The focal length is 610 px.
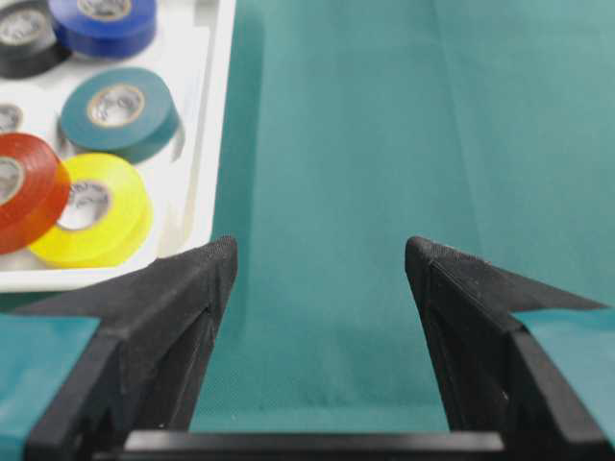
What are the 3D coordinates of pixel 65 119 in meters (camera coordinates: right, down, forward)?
(-0.148, -0.069, 0.391)

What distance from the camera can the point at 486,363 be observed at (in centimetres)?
10.5

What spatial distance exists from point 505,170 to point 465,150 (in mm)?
27

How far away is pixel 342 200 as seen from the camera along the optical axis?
0.364m

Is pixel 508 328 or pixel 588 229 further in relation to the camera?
pixel 588 229

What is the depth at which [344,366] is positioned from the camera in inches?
12.14

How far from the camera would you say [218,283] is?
153 mm

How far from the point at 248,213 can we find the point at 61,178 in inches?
4.31

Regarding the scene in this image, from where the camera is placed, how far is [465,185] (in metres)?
0.363

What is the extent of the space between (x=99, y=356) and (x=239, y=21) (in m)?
0.409

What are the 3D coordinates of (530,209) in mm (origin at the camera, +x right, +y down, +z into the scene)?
(134, -10, 350)

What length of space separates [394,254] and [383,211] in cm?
3.0

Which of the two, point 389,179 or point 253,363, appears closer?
point 253,363

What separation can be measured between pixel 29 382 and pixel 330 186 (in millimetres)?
290

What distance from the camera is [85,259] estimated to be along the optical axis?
334 mm

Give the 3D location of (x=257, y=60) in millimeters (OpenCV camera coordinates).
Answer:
(-29, -118, 436)

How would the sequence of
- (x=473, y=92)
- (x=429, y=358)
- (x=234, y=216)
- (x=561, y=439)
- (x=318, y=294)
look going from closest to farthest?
(x=561, y=439) → (x=429, y=358) → (x=318, y=294) → (x=234, y=216) → (x=473, y=92)

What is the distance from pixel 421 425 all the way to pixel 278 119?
0.699ft

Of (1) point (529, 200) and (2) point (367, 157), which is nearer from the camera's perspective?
(1) point (529, 200)

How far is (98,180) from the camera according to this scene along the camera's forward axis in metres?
0.361

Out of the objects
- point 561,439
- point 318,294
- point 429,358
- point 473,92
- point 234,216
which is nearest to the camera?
point 561,439

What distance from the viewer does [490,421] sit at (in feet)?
0.390

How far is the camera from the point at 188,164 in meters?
0.389
